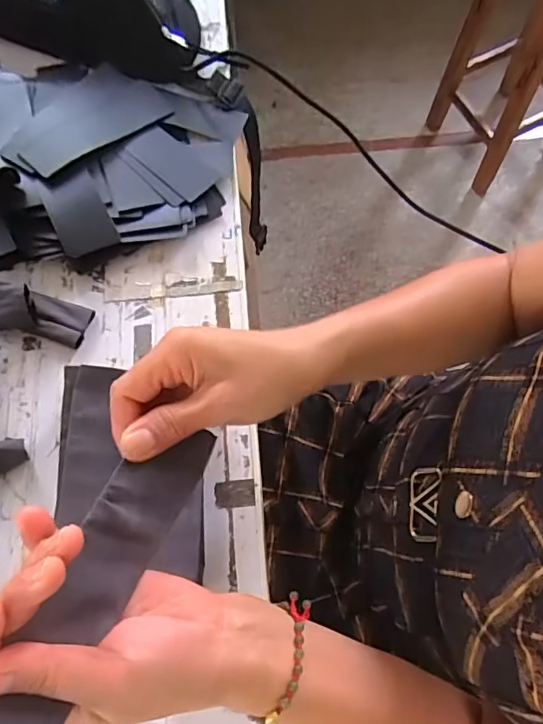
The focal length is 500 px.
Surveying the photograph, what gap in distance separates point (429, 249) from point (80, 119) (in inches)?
41.69

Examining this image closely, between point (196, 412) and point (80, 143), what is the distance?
35.4 cm

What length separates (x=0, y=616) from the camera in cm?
20.8

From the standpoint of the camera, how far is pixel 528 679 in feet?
0.739

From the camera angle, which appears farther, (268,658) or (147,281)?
(147,281)

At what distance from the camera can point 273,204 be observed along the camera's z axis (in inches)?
56.72

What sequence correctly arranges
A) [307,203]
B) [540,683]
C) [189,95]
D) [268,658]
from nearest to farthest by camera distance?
[540,683], [268,658], [189,95], [307,203]

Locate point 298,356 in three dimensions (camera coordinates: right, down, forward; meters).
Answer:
(0.017, -0.002, 0.300)

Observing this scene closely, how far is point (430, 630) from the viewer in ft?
1.280

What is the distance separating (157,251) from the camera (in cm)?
49.3

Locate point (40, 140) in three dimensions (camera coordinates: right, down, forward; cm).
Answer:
(-21.4, -20.3, 50.6)

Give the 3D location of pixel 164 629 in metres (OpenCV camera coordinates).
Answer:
(-0.053, 0.135, 0.246)

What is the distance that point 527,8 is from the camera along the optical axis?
1.253 metres

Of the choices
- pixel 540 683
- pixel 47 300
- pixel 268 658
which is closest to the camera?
pixel 540 683

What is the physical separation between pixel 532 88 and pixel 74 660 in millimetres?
1365

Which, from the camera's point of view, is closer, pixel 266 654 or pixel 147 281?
pixel 266 654

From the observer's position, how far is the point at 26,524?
0.231 meters

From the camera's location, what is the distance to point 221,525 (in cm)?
40.5

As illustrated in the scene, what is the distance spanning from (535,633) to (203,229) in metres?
0.419

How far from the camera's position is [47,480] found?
0.415m

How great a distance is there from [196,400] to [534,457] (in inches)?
7.46

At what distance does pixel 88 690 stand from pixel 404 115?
5.693 ft
